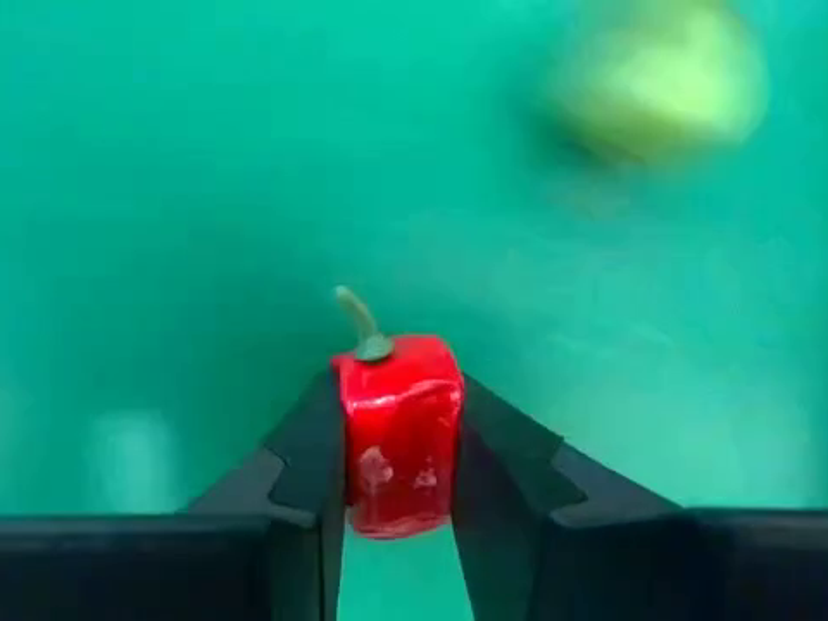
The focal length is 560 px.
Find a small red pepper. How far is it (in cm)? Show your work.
Pixel: (395, 430)
Opposite edges: (344, 415), (462, 403)
Apparent size = √((462 - 344)² + (415 - 403)²) = 119 px
True size ≈ 1.9 cm
Distance from the camera = focal length · true size / apparent size = 560 · 1.9 / 119 = 8.9 cm
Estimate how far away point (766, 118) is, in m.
0.137
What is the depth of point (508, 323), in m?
0.131
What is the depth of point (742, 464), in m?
0.142
